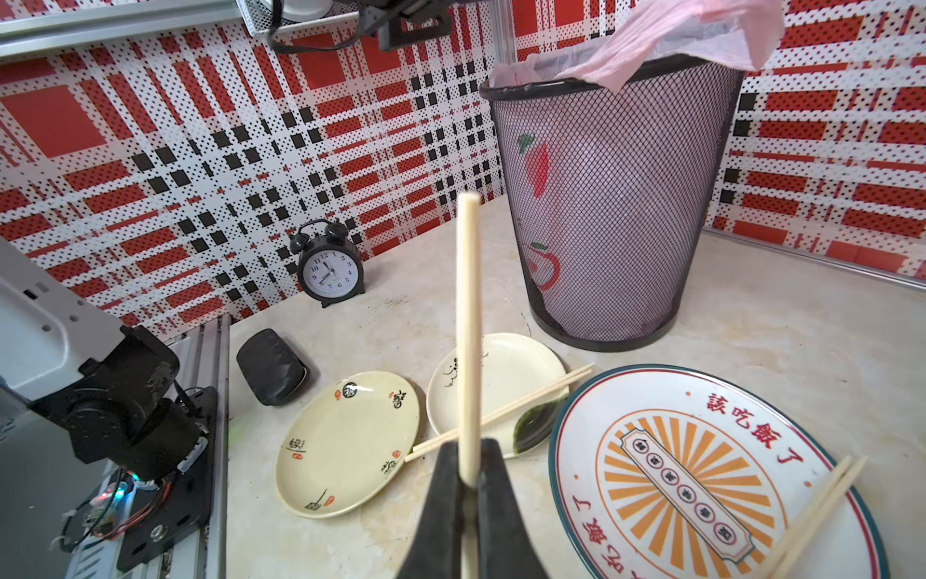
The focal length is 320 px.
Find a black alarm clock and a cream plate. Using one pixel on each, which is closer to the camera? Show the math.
Black alarm clock: pixel (329, 272), depth ≈ 55.4 cm
Cream plate: pixel (522, 366), depth ≈ 38.1 cm
Compare the depths: 38.1 < 55.4
Closer: cream plate
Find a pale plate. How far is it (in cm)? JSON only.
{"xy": [348, 441], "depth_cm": 35.2}
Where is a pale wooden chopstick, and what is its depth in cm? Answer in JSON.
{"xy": [577, 375], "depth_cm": 33.8}
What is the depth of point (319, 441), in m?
0.357
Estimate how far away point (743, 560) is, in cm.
21.6
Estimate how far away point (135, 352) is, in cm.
31.3
